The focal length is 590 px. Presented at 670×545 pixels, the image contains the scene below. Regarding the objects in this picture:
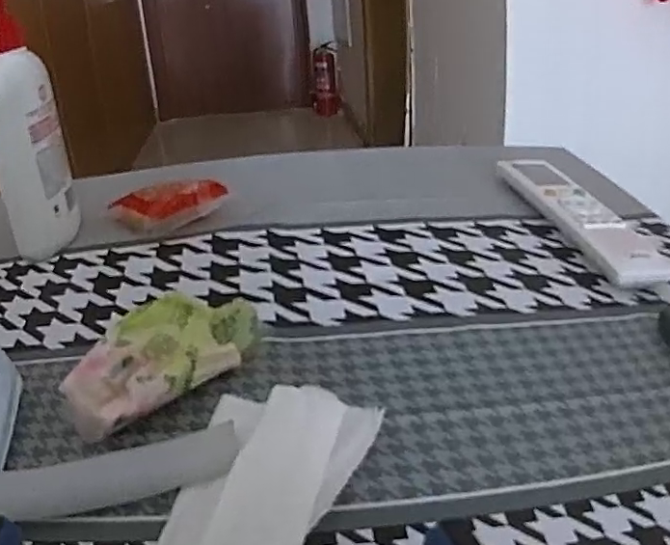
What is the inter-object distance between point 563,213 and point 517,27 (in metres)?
0.998

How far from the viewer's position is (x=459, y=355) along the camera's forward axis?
0.271 meters

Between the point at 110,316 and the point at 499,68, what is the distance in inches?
47.41

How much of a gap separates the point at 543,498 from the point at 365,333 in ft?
0.398

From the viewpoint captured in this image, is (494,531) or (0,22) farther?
(0,22)

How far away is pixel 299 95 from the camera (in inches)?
146.86

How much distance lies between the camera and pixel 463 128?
1582mm

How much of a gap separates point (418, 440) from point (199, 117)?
3729mm

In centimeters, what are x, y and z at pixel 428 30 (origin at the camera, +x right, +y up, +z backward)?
(31.8, 76.6, -175.2)

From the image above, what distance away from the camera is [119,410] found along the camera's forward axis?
20.9cm

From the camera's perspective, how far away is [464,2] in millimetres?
1409

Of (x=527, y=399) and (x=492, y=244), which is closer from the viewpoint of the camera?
(x=527, y=399)

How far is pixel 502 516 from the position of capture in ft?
0.620

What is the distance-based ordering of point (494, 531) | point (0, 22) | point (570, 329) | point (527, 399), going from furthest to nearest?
point (0, 22), point (570, 329), point (527, 399), point (494, 531)

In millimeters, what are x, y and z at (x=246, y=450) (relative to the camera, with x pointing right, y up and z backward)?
(-29, -59, -188)

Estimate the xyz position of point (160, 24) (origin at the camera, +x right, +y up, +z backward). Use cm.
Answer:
(-101.4, 159.3, -338.0)

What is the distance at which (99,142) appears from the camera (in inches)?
92.27

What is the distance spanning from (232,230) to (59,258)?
119 millimetres

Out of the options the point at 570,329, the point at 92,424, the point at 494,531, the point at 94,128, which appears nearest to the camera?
the point at 494,531

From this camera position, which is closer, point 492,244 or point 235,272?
point 235,272

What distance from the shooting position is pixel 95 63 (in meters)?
2.322

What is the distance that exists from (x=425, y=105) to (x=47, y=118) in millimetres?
1705

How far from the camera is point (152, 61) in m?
3.487
